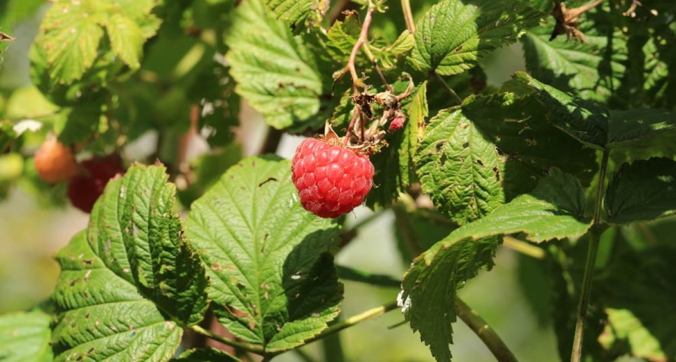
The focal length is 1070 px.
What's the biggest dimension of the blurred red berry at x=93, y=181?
2.0 centimetres
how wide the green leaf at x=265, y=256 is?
3.1 centimetres
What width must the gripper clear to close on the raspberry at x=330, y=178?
1.7 centimetres
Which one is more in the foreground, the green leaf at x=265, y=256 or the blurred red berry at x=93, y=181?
The green leaf
